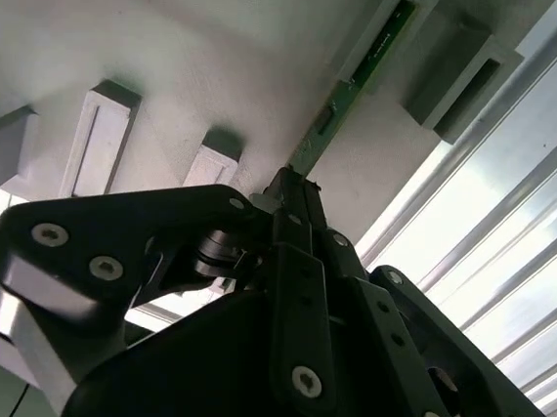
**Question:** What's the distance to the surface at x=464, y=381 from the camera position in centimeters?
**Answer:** 9.6 cm

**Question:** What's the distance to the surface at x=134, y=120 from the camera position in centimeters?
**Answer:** 16.4 cm

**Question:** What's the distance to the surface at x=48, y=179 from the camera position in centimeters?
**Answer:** 17.9 cm

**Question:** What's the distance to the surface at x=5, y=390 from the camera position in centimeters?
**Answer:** 136.1 cm

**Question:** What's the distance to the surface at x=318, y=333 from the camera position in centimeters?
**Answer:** 7.6 cm

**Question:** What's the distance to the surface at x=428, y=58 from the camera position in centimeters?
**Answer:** 15.1 cm

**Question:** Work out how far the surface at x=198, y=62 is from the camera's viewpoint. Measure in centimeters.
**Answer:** 15.2 cm

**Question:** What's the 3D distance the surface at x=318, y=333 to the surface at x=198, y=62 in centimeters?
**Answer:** 11.8 cm

